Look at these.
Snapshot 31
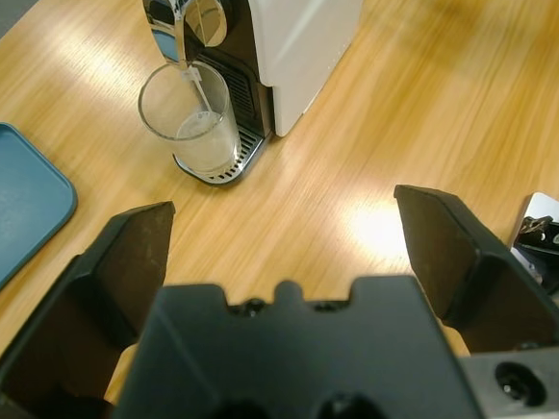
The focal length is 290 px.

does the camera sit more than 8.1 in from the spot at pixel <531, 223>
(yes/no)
yes
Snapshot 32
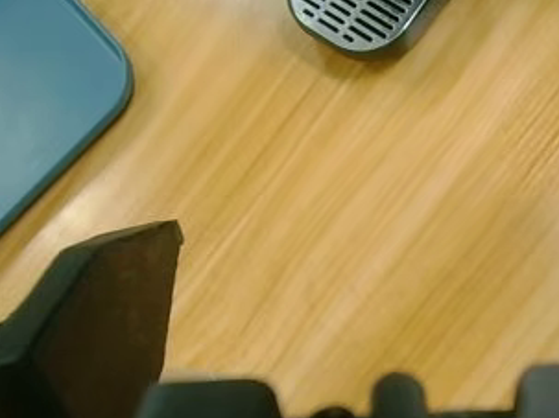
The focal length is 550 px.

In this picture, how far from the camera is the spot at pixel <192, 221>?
~14.3 in
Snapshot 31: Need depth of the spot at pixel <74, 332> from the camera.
~2.7 in
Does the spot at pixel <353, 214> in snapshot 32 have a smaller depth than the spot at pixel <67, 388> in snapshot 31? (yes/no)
no
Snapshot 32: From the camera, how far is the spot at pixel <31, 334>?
~3.3 in
